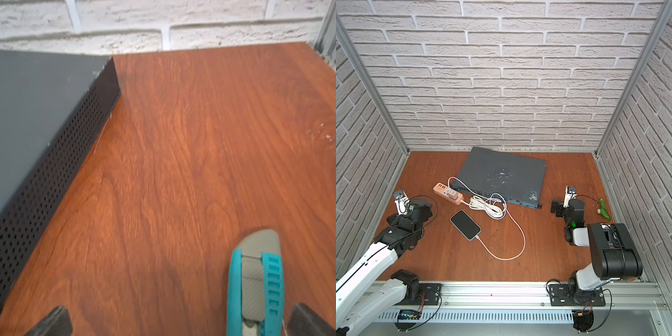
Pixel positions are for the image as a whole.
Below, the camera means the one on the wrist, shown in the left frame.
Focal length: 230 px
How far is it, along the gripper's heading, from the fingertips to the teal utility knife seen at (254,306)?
Around 1.3 in.
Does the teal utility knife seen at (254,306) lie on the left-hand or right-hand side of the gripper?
Right.
